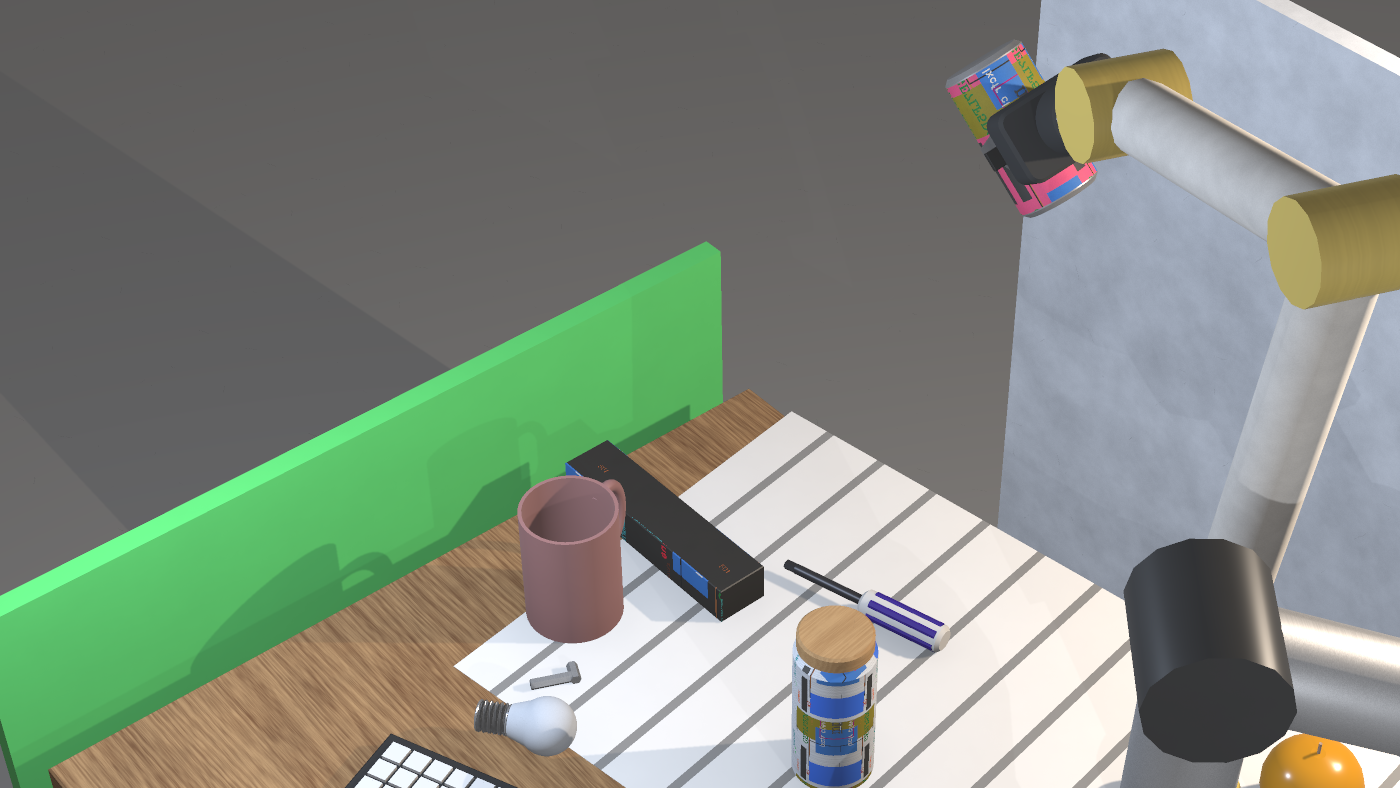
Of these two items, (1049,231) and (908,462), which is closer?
(1049,231)

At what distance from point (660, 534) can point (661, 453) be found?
143 millimetres

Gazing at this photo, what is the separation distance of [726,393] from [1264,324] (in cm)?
125.2

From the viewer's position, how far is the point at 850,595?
2.02m

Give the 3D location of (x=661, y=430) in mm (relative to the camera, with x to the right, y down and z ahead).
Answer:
(-35, 33, 2274)

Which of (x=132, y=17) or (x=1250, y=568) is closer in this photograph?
(x=1250, y=568)

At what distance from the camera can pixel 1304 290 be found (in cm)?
140.4

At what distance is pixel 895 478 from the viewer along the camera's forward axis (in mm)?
2144

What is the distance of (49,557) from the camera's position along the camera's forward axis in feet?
10.29

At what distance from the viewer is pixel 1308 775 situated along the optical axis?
5.905 feet

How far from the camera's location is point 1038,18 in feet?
13.31

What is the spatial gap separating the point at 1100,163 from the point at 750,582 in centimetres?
55.3

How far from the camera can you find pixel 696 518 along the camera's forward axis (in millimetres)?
2059

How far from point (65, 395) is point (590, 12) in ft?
3.84

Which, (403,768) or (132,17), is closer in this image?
(403,768)

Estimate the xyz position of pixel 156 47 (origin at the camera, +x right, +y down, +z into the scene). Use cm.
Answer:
(-87.9, -56.0, 403.6)

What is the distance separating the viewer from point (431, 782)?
187.1 cm

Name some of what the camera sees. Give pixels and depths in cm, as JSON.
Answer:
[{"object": "mug", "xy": [576, 572], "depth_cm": 195.1}, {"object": "jar", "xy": [834, 698], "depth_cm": 180.3}]
